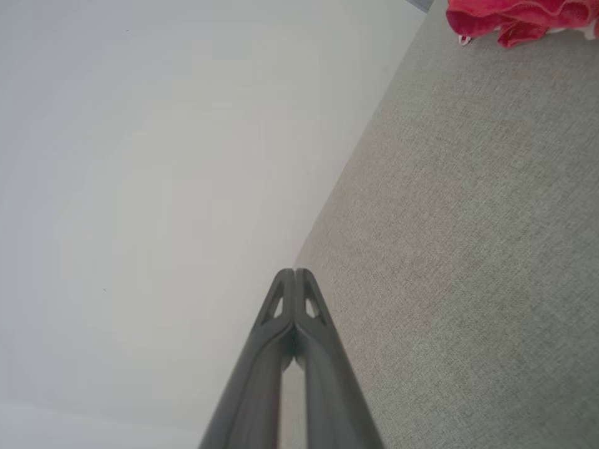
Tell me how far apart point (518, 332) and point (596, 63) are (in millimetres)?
132

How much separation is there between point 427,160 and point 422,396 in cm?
16.0

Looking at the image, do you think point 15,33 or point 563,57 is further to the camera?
point 15,33

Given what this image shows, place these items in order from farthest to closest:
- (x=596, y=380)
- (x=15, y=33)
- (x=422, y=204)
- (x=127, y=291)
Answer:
(x=127, y=291) > (x=15, y=33) > (x=422, y=204) > (x=596, y=380)

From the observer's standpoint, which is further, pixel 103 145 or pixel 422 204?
pixel 103 145

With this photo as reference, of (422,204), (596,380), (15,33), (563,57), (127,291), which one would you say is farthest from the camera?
(127,291)

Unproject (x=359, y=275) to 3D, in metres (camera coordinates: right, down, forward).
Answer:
(0.052, 0.044, 0.268)

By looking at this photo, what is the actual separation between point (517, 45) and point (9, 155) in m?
0.649

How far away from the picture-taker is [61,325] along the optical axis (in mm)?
584

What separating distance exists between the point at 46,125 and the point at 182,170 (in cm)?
21.0

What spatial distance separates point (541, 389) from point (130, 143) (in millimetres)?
553

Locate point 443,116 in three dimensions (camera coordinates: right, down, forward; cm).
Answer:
(10.9, -8.2, 23.5)

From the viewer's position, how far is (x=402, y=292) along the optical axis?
0.705ft

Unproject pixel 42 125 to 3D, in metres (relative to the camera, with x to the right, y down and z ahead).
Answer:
(-0.393, -0.152, 0.450)

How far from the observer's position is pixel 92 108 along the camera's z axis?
0.454m

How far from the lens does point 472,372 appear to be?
156mm

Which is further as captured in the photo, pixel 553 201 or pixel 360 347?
pixel 360 347

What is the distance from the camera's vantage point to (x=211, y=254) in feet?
1.904

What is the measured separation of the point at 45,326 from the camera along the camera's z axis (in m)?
0.579

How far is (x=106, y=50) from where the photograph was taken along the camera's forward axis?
424mm

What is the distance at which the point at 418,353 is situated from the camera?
0.617 feet

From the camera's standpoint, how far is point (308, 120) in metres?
0.533

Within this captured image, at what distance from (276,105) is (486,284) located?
1.444ft
